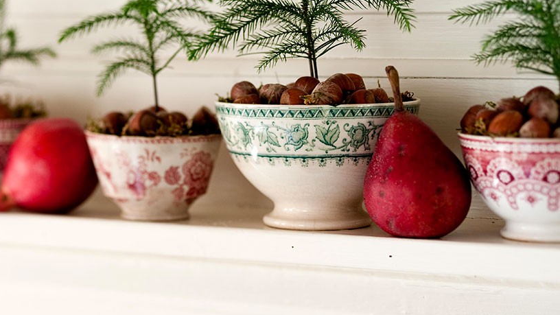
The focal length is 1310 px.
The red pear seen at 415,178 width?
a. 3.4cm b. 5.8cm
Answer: b.
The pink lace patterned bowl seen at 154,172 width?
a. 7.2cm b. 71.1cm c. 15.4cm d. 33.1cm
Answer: a.
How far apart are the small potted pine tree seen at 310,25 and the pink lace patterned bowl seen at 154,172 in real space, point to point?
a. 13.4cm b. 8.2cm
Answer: a.
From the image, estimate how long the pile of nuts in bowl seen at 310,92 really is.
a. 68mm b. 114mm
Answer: b.
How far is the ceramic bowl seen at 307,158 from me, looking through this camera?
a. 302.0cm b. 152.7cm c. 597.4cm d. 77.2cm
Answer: d.
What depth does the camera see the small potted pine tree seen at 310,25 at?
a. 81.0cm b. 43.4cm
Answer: a.
